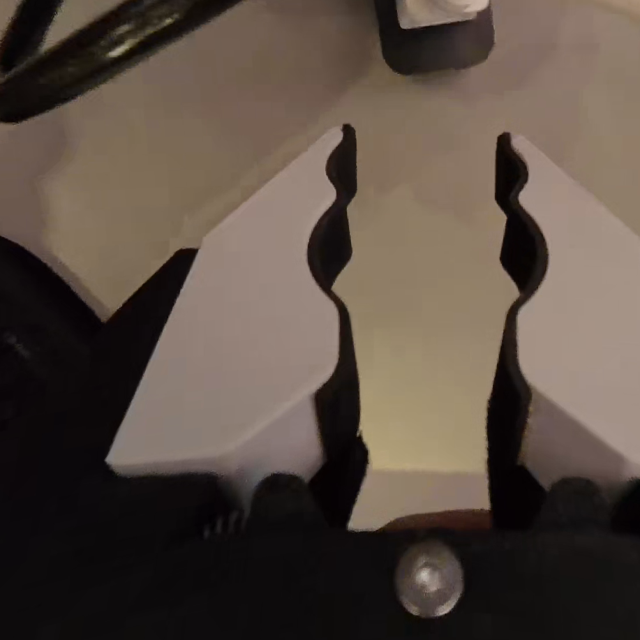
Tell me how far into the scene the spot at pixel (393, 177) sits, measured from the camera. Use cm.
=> 21.2 cm.
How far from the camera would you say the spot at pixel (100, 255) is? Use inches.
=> 9.7 in.
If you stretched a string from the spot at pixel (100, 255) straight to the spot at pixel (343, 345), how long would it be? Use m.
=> 0.192 m.
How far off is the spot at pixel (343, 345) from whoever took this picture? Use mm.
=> 80 mm.
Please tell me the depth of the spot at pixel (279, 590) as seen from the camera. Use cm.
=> 5.7 cm.
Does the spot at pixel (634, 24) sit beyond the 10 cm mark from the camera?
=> Yes.
